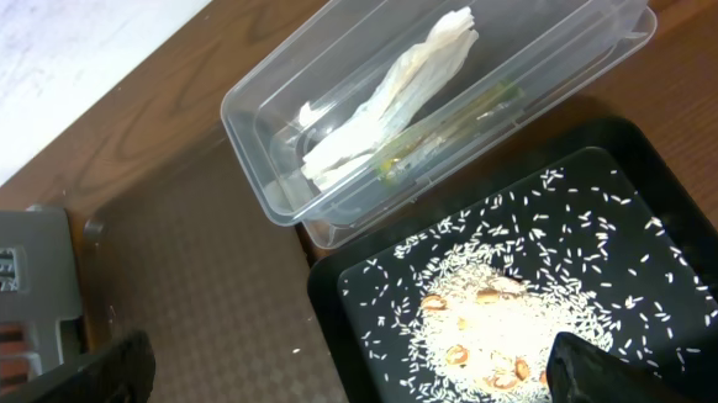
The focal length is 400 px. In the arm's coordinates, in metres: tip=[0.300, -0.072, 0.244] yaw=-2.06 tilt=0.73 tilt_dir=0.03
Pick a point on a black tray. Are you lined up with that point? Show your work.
Black tray: at (605, 152)
Going straight down, the gripper lands at: (473, 318)
Gap right in the image ≈ 0.101 m
Gap up in the image ≈ 0.123 m
Image right, in the arm's axes = (cos(yaw), sin(yaw)) = (cos(-2.06), sin(-2.06)) = (-0.470, -0.883)
Image up, in the arm's axes = (-sin(yaw), cos(yaw)) = (0.883, -0.470)
Move = gap right * image right + gap up * image up = 0.101 * (-0.470, -0.883) + 0.123 * (0.883, -0.470) = (0.061, -0.147) m
New position = tip + move = (0.300, -0.072) + (0.061, -0.147) = (0.361, -0.219) m
Distance to move = sqrt(0.061^2 + (-0.147)^2) = 0.159 m
Lined up (within 0.02 m)? 0.159 >= 0.02, so no
